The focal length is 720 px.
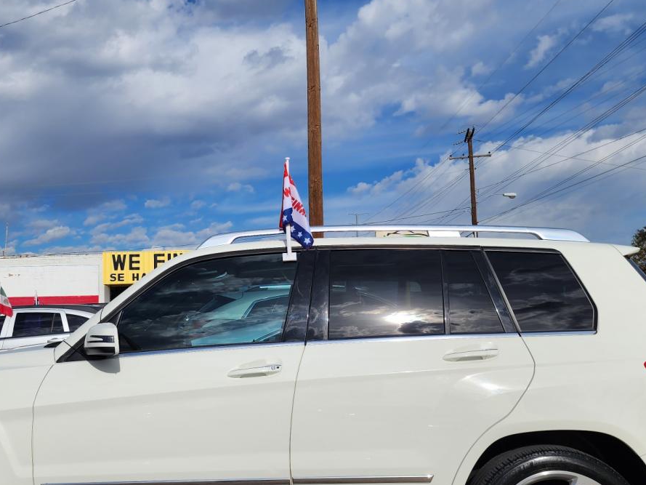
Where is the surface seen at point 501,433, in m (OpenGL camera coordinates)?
(0.80, -0.86, -3.32)

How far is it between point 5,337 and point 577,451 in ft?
29.1

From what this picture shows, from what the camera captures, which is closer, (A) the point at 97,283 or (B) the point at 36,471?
(B) the point at 36,471

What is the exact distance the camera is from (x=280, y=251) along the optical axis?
12.3 feet

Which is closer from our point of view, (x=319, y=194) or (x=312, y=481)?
(x=312, y=481)

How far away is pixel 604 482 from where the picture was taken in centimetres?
331

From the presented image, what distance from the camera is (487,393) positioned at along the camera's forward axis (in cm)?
334

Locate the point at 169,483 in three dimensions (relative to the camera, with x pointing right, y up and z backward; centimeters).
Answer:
(-71, -112, -327)

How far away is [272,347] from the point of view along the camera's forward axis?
3432 millimetres

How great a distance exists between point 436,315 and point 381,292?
29 centimetres

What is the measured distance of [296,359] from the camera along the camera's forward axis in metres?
3.38

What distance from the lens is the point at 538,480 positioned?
130 inches

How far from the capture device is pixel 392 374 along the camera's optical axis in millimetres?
3345

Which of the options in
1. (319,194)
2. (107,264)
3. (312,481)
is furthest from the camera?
(107,264)

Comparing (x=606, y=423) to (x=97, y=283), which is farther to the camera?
(x=97, y=283)

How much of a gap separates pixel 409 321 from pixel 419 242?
1.50 feet

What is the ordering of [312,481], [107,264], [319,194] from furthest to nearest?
[107,264]
[319,194]
[312,481]

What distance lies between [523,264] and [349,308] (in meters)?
0.92

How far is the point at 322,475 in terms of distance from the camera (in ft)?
10.7

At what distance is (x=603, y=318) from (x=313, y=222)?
796cm

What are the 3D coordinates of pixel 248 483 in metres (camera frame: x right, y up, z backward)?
(-0.35, -1.11, -3.28)

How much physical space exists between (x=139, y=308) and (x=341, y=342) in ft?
3.41

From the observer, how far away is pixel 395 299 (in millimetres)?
3599
